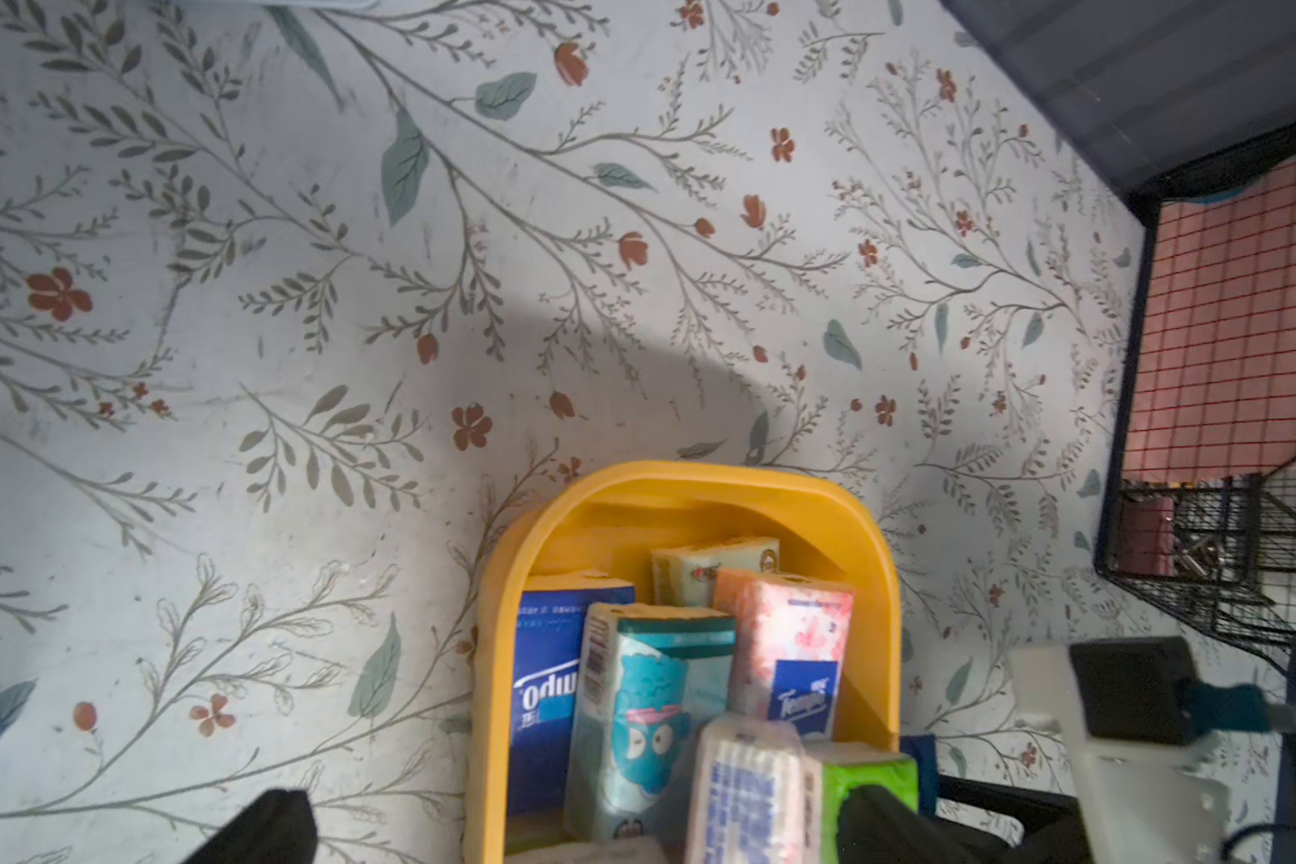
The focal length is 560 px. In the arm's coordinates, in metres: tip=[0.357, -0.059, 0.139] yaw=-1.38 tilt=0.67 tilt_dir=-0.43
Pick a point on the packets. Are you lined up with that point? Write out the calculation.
Packets: at (642, 716)
Where the gripper would land if it went straight down: (428, 665)
Gap right in the image ≈ 0.054 m
Gap up in the image ≈ -0.008 m
Image right, in the arm's axes = (cos(yaw), sin(yaw)) = (cos(-1.38), sin(-1.38)) = (0.190, -0.982)
Image up, in the arm's axes = (-sin(yaw), cos(yaw)) = (0.982, 0.190)
Move = gap right × image right + gap up × image up = 0.054 × (0.190, -0.982) + (-0.008) × (0.982, 0.190) = (0.002, -0.055) m
Target = tip + move = (0.357, -0.059) + (0.002, -0.055) = (0.359, -0.114) m
Distance to move = √(0.002² + (-0.055)²) = 0.055 m
Lined up (within 0.02 m)? 0.055 ≥ 0.02, so no
